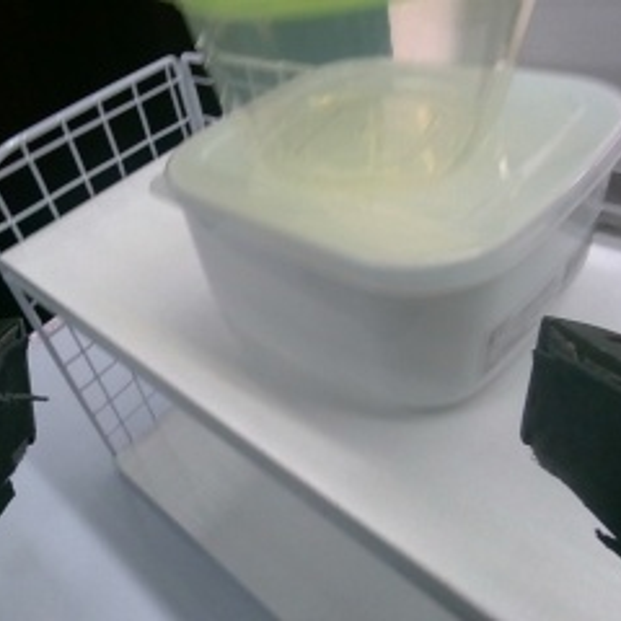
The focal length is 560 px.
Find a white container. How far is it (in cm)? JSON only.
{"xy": [389, 280], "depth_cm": 13.4}
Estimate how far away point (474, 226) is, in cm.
13.7
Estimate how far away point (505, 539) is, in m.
0.142
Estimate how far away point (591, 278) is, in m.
0.202
